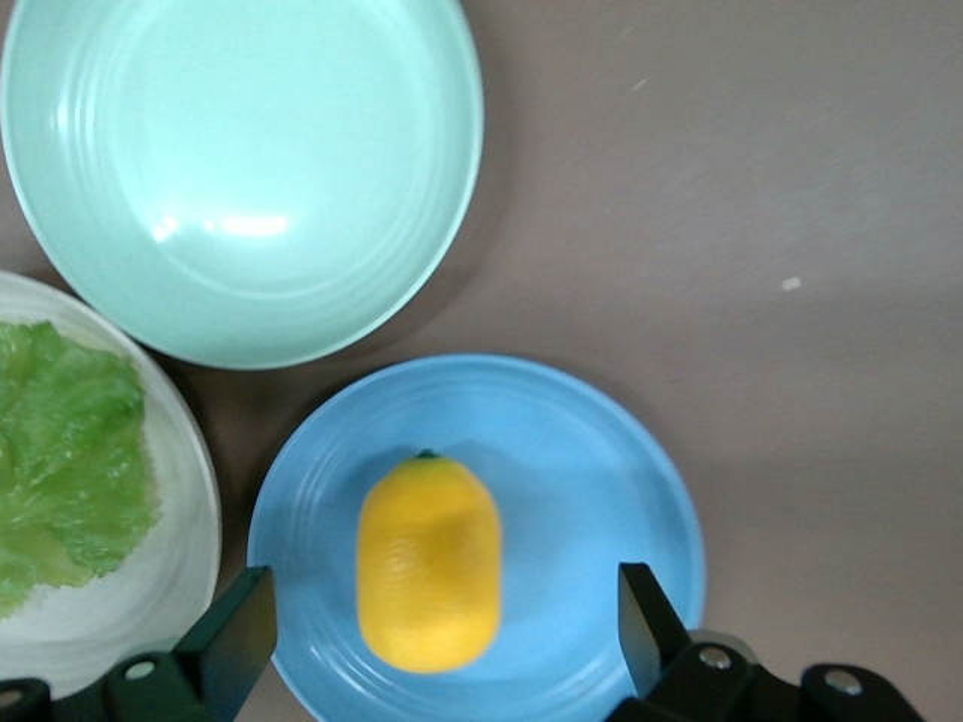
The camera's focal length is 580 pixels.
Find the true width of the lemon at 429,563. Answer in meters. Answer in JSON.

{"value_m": 0.056}

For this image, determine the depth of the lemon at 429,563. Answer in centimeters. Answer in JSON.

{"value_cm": 21.9}

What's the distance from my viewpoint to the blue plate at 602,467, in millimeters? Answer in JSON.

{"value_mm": 255}

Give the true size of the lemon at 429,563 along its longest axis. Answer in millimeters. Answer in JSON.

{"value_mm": 82}

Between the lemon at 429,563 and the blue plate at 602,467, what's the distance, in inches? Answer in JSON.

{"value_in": 3.4}

